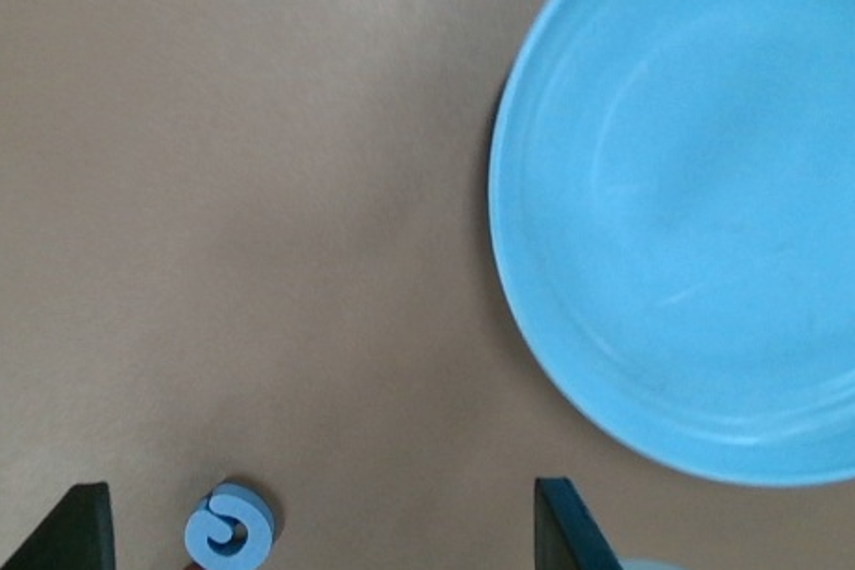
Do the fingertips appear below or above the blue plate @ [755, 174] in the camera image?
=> below
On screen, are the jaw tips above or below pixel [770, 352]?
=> below
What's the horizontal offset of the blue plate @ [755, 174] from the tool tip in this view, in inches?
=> 5.7 inches right
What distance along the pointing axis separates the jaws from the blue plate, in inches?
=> approximately 3.4 inches
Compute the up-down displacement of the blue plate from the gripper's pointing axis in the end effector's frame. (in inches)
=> 2.7 inches up
